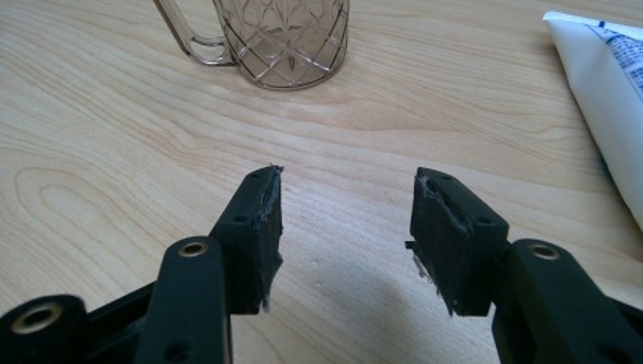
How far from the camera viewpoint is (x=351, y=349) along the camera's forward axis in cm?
11.3

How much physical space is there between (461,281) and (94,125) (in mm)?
203

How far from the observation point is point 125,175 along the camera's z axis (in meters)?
0.164

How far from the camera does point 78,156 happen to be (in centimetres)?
17.3

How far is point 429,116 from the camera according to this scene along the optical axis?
0.574 ft

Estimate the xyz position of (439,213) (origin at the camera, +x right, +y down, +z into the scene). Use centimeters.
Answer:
(3.0, 0.8, 8.4)

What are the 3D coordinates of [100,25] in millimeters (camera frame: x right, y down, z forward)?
(-169, -120, 251)

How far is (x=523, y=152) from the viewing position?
0.157m

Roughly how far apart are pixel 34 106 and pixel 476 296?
254 mm

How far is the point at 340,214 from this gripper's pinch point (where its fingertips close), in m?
0.032

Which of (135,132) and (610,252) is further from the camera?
(135,132)

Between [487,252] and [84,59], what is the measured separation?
26.9 centimetres

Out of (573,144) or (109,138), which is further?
(109,138)

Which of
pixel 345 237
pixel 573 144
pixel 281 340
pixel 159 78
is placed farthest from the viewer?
pixel 159 78

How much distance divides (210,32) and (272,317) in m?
0.204

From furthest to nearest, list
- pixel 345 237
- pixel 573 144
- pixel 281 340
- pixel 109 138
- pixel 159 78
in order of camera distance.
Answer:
pixel 159 78 > pixel 109 138 > pixel 573 144 > pixel 345 237 > pixel 281 340

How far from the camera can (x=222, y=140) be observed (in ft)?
0.568

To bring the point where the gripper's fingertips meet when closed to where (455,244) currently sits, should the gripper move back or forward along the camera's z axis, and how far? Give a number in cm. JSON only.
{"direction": "back", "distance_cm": 3.7}

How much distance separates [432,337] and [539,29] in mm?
211

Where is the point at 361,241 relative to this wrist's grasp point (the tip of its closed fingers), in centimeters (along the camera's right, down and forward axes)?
(0.8, 1.8, 2.3)

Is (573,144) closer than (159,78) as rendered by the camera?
Yes

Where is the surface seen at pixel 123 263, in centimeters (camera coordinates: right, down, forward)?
(-8.2, 3.4, 13.7)

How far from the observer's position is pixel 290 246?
13.7 cm

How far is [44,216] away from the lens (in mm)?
152

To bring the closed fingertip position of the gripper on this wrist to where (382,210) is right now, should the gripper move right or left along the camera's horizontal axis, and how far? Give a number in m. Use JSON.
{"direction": "right", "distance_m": 0.018}

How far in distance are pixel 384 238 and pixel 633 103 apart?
0.374 feet

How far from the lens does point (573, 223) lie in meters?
0.135
